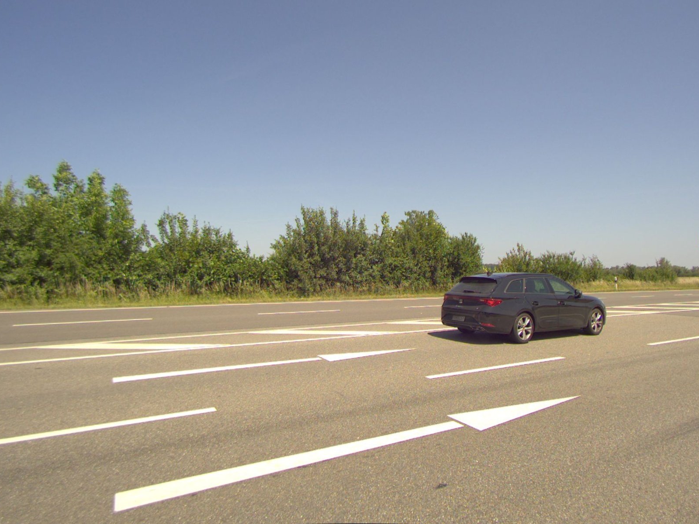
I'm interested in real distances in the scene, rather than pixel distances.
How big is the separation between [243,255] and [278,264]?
1.94m

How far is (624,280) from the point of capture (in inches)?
1504

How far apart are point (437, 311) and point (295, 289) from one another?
1492 centimetres

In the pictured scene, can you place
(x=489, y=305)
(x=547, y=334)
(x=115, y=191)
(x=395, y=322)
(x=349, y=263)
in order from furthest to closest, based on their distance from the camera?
(x=349, y=263) > (x=115, y=191) > (x=395, y=322) > (x=547, y=334) > (x=489, y=305)

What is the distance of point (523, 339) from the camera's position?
8861 mm

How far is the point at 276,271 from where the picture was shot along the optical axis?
22.7m

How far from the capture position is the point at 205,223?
2258cm

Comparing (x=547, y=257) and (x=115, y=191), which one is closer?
(x=115, y=191)

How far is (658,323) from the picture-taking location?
11750 millimetres

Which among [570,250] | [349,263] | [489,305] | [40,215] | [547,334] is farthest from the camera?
[570,250]

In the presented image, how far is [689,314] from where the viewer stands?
1408cm

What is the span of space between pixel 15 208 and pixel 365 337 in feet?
53.1

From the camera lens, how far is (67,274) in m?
17.9

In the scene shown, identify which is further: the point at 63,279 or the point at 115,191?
the point at 115,191

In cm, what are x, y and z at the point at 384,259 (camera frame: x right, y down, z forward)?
(205, -14, 2518)

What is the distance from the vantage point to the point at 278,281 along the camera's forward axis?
72.6 ft

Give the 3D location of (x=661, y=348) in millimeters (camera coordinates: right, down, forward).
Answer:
(6052, 1612, 8169)

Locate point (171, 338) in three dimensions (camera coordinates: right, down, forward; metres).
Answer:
(-3.53, 1.46, 8.62)

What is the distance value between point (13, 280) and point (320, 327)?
13666 mm

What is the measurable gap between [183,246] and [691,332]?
791 inches

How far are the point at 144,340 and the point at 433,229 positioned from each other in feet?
71.3

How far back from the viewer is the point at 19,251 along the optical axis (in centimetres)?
1709

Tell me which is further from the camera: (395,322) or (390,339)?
(395,322)
